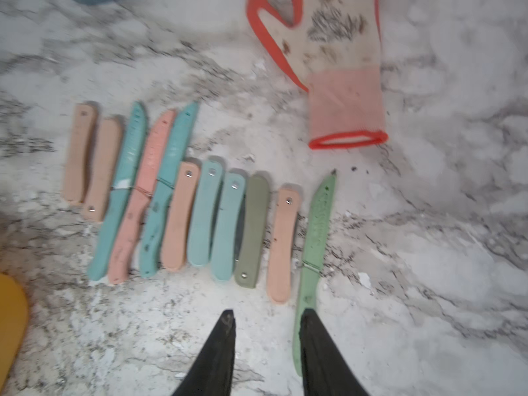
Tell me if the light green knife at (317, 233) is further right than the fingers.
yes
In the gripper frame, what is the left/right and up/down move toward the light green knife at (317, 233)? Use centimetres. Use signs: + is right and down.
[5.0, 3.1]
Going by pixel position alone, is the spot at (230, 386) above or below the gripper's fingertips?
below
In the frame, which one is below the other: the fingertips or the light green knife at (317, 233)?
the fingertips
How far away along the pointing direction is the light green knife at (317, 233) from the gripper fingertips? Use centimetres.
10.5
